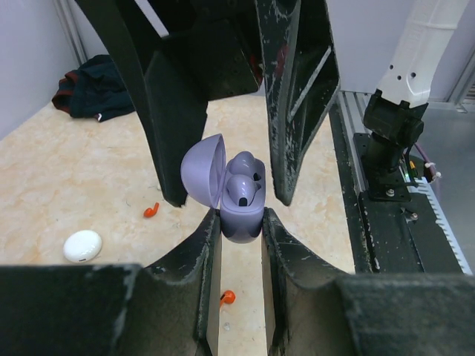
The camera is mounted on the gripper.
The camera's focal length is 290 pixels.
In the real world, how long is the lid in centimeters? ~3.1 centimetres
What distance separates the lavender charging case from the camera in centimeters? ~12.6 centimetres
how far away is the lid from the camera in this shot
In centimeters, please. ~12.3 centimetres
